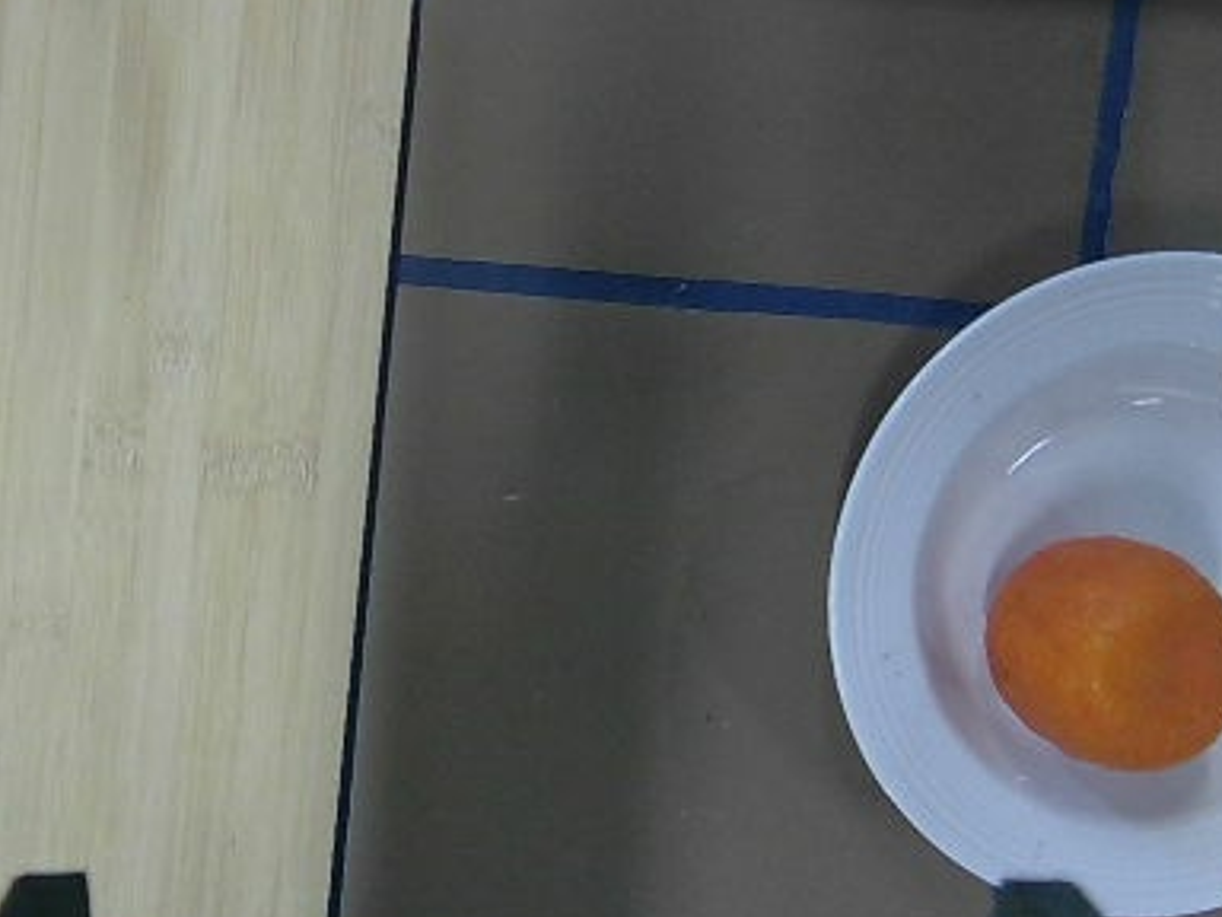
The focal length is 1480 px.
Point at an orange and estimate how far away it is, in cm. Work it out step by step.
Location: (1118, 660)
Edges: (1054, 744), (1178, 559)
Size in pixels = √((1178 - 1054)² + (744 - 559)²) = 223 px
Physical size ≈ 7.0 cm
Distance = focal length × physical size / size in pixels = 1480 × 7.0 / 223 = 46.5 cm
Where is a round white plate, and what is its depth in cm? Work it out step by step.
Location: (1204, 405)
Edges: (1123, 259), (1123, 915)
Size in pixels = 915 - 259 = 656 px
Physical size ≈ 22.1 cm
Distance = focal length × physical size / size in pixels = 1480 × 22.1 / 656 = 49.9 cm
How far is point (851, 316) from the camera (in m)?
0.50
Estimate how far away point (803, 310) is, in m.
0.50
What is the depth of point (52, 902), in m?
0.14
